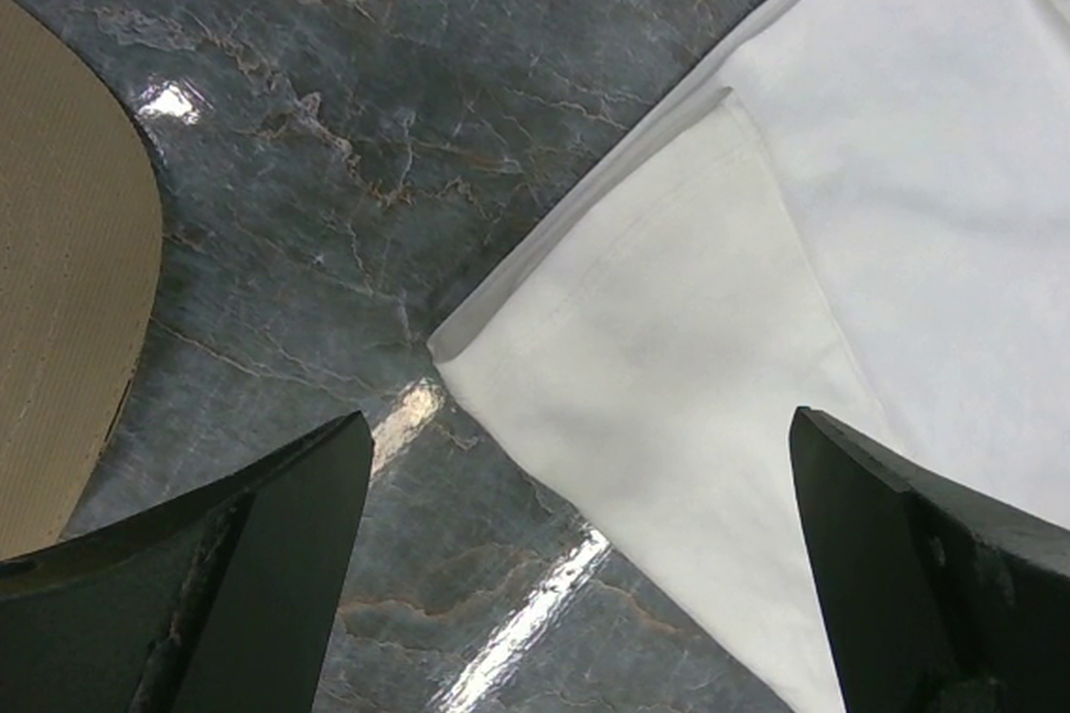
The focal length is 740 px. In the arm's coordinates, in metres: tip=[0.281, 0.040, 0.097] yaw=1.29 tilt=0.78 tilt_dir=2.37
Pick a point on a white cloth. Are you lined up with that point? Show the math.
White cloth: at (896, 217)
Spot straight below the gripper: (477, 357)
Error right in the image ≈ 0.175 m
Error up in the image ≈ 0.035 m
Image right, in the arm's axes = (cos(yaw), sin(yaw)) = (cos(1.29), sin(1.29)) = (0.277, 0.961)
Image up, in the arm's axes = (-sin(yaw), cos(yaw)) = (-0.961, 0.277)
Move = error right · image right + error up · image up = 0.175 · (0.277, 0.961) + 0.035 · (-0.961, 0.277) = (0.015, 0.178) m
Target = tip + move = (0.281, 0.040) + (0.015, 0.178) = (0.296, 0.218) m
Distance to move = √(0.015² + 0.178²) = 0.179 m
Lined up (within 0.02 m)? 0.179 ≥ 0.02, so no
